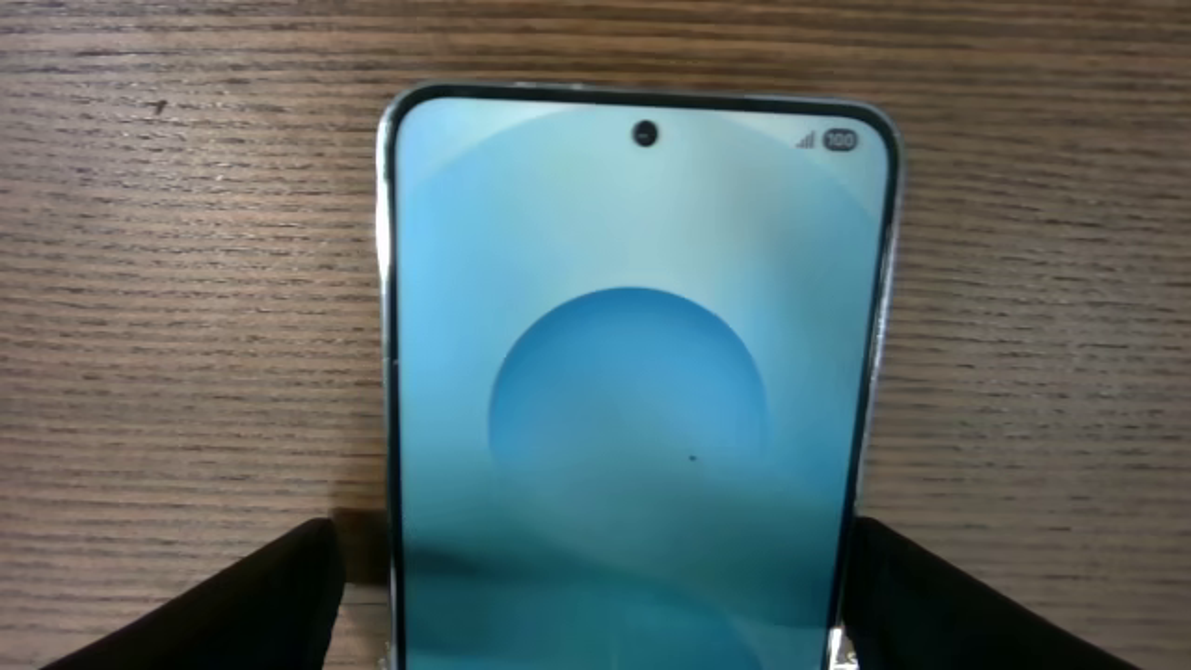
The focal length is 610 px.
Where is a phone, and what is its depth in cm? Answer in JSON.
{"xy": [635, 235], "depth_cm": 8.0}
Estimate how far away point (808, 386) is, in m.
0.086
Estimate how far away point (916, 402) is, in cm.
9.7
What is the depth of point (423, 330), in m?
0.082
